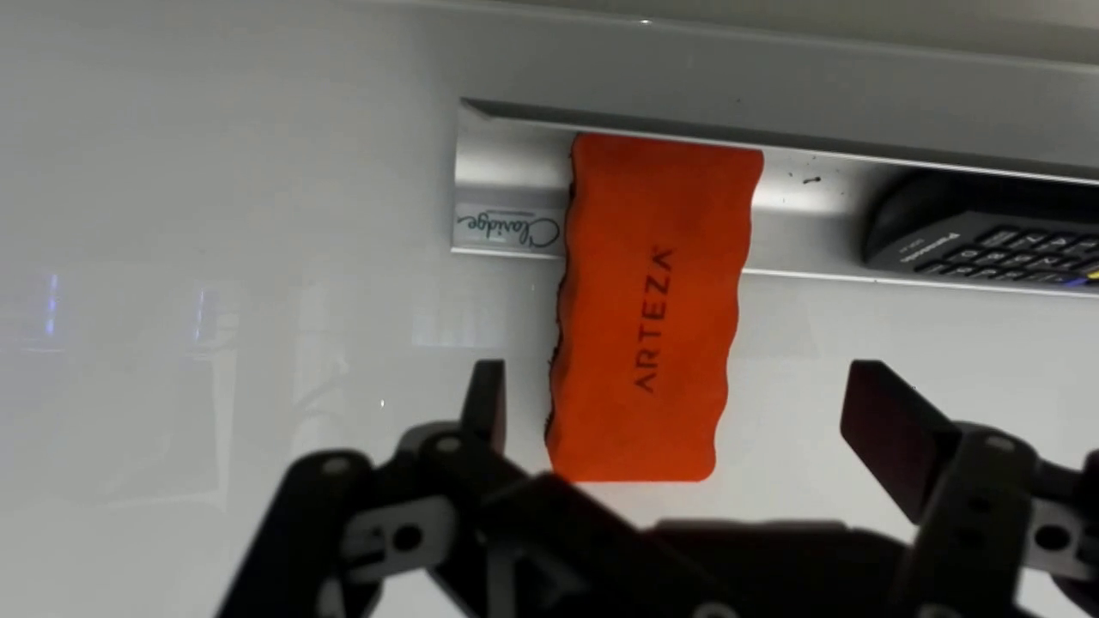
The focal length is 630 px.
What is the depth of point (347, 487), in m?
0.101
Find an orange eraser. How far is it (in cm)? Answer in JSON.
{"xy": [648, 310], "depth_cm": 18.9}
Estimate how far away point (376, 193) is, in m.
0.227
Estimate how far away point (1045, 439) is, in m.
0.284
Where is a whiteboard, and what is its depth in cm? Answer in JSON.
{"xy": [173, 172], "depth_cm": 21.6}
